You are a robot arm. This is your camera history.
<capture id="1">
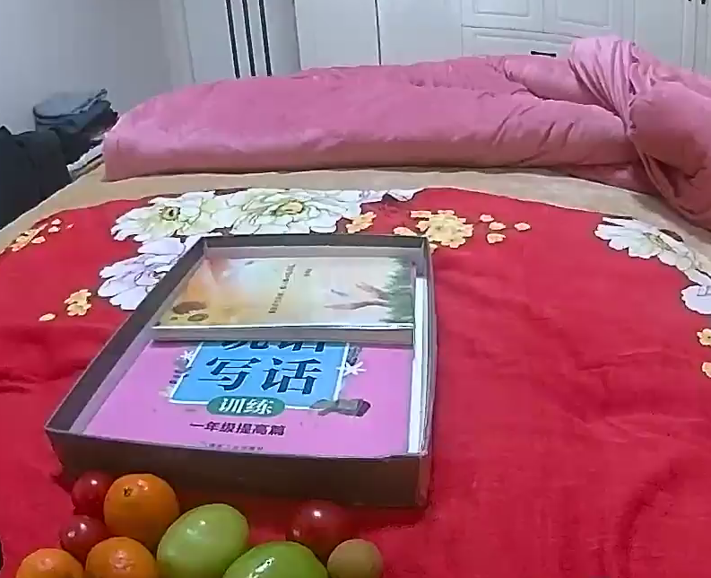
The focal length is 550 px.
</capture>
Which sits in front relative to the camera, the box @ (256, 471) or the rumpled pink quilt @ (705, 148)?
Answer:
box
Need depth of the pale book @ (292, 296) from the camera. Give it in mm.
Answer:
465
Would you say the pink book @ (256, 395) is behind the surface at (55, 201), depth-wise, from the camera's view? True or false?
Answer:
false
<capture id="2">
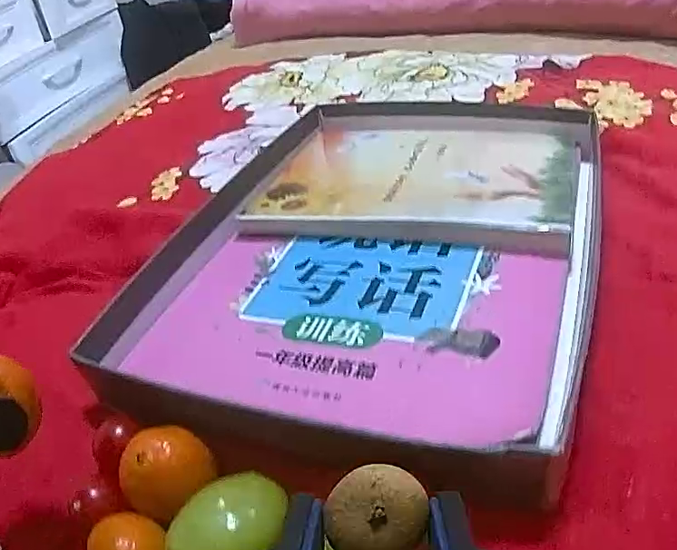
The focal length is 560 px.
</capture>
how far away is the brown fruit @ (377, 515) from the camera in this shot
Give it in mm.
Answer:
102
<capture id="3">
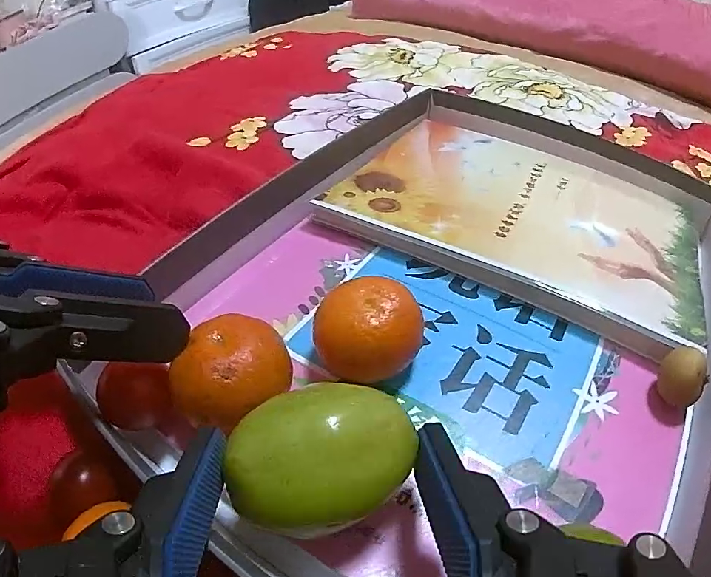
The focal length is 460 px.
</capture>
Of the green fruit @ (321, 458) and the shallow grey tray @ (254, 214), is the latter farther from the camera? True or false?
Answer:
true
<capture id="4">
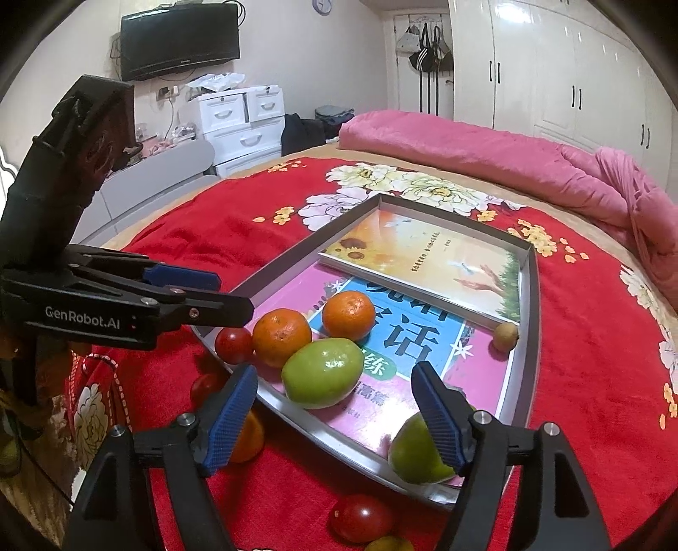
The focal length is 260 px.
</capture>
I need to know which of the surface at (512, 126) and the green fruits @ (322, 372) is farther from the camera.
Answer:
surface at (512, 126)
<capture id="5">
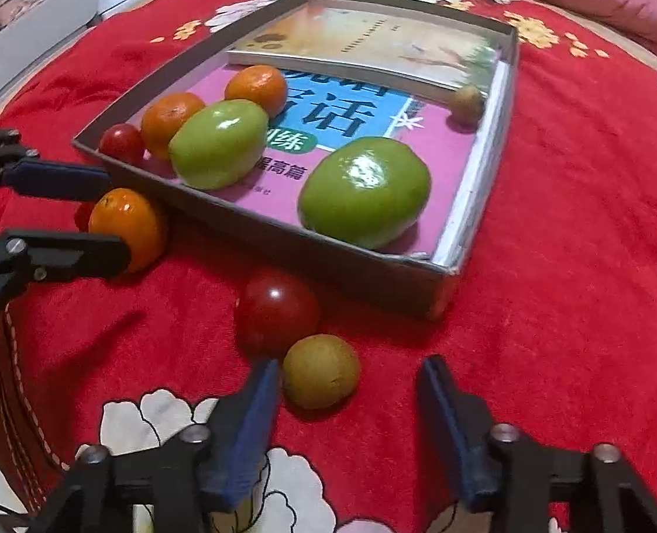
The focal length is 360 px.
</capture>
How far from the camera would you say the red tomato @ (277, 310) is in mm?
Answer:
124
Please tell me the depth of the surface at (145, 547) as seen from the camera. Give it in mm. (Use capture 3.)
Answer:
65
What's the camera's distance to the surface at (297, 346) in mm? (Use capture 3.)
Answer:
177
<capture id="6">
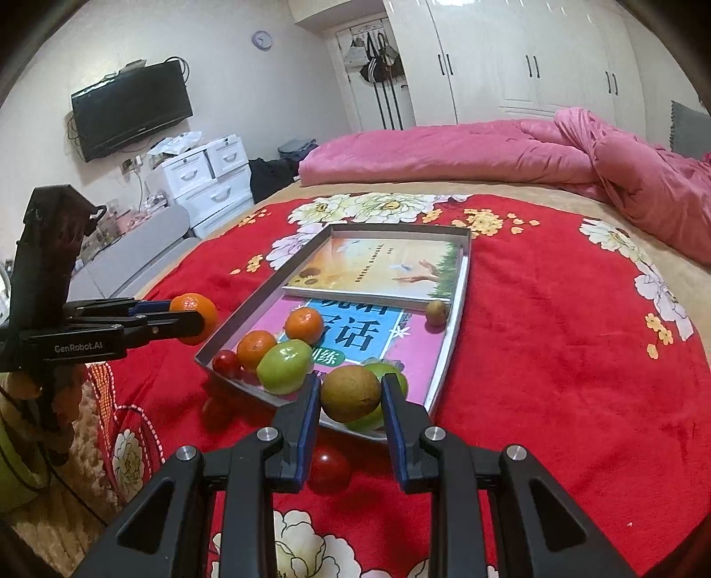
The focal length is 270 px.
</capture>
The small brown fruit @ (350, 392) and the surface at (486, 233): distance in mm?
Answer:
348
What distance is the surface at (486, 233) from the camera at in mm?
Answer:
353
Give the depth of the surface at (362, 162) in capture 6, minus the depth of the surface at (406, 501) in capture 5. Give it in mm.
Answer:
629
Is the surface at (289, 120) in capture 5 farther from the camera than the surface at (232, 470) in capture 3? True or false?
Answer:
true
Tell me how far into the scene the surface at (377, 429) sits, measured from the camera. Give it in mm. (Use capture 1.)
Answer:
322
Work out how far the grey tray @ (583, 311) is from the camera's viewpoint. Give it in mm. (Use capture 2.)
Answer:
208
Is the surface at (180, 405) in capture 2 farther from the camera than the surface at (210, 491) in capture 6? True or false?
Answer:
true
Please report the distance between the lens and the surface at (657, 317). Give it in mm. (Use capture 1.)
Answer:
414
